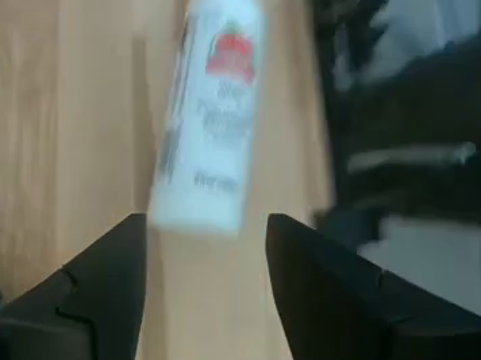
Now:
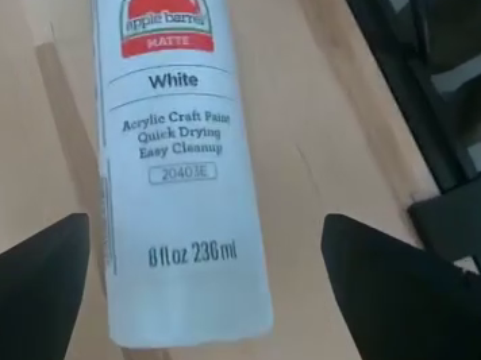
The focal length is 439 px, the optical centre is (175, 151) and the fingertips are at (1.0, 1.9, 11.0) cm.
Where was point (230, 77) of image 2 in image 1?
[255, 102]
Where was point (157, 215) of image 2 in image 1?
[204, 159]
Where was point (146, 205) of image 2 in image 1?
[200, 152]
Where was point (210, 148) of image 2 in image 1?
[238, 135]
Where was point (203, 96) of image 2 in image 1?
[242, 106]
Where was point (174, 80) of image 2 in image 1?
[231, 92]
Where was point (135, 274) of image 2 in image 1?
[184, 185]
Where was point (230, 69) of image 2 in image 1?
[256, 97]
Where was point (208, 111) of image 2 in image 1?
[242, 115]
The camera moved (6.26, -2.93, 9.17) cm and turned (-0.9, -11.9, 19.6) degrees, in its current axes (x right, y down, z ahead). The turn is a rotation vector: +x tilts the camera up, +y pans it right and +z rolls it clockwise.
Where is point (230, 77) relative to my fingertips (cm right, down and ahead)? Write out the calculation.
In image 1: (255, 102)
Lens distortion: small
Corrected for the turn = (255, 102) rotated by (0.9, 11.9, -19.6) degrees = (329, 51)
Shift in x = 329 - 230 = 99 px
Pixels from centre = 329 - 175 = 154 px
Depth = (focal length · move right - pixels from centre · move ahead) / shift = (439 · 6.26 - 154 · 9.17) / 99 = (2748.14 - 1412.18) / 99 = 1335.96 / 99 = 13.5 cm
Right of the camera = (x - centre x) · depth / focal length = (230 - 175) · 13.5 / 439 = 1.7 cm
Down from the camera = (y - centre y) · depth / focal length = (77 - 151) · 13.5 / 439 = -2.3 cm
From the fingertips = (right, down, depth) - fingertips = (1.7, -2.3, 13.5) - (1.0, 1.9, 11.0) = (0.7, -4.2, 2.5) cm
Between the fingers? no
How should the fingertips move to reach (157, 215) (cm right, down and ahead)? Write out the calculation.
In image 1: (204, 159)
Lens distortion: small
Corrected for the turn = (204, 159) rotated by (0.9, 11.9, -19.6) degrees = (296, 126)
Shift in x = 296 - 157 = 139 px
Pixels from centre = 296 - 175 = 121 px
Depth = (focal length · move right - pixels from centre · move ahead) / shift = (439 · 6.26 - 121 · 9.17) / 139 = (2748.14 - 1109.57) / 139 = 1638.57 / 139 = 11.8 cm
Right of the camera = (x - centre x) · depth / focal length = (157 - 175) · 11.8 / 439 = -0.5 cm
Down from the camera = (y - centre y) · depth / focal length = (215 - 151) · 11.8 / 439 = 1.7 cm
From the fingertips = (right, down, depth) - fingertips = (-0.5, 1.7, 11.8) - (1.0, 1.9, 11.0) = (-1.5, -0.2, 0.8) cm
Between the fingers? maybe
